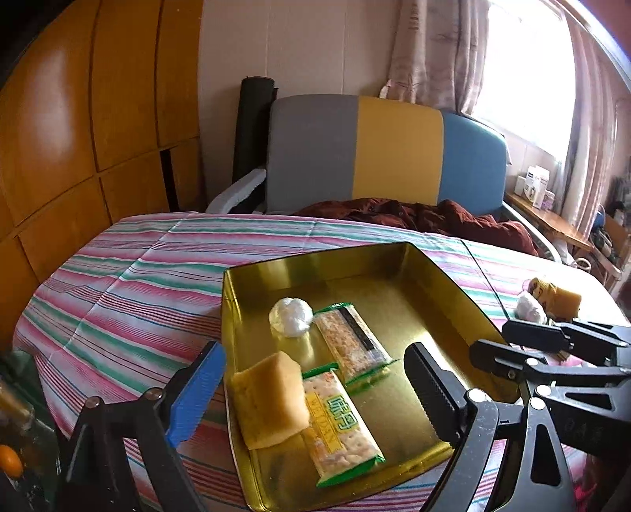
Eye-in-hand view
What's the distance from my viewpoint to the gold tin tray @ [244, 299]? Reply in plain English. -> The estimated depth of the gold tin tray @ [244, 299] from the camera is 0.322 m.
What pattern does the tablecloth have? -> Multicoloured stripes
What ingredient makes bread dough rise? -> Yeast
From this vantage point, how far off is the spot @ [351, 342]? Reply in plain English. -> The distance between the lens and the spot @ [351, 342] is 0.238 m.
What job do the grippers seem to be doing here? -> Sorting or moving small items on a table
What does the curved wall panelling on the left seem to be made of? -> Wood
